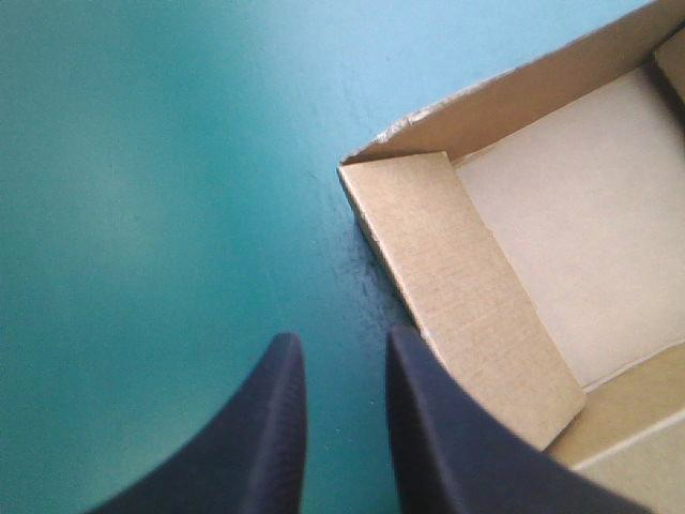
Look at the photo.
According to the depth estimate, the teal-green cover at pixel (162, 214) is 411 millimeters from the camera.
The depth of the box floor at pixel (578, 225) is 370 millimeters.
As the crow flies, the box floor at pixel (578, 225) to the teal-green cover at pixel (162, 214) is 305 millimeters.
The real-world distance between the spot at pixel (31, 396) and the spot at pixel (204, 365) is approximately 132 millimeters.
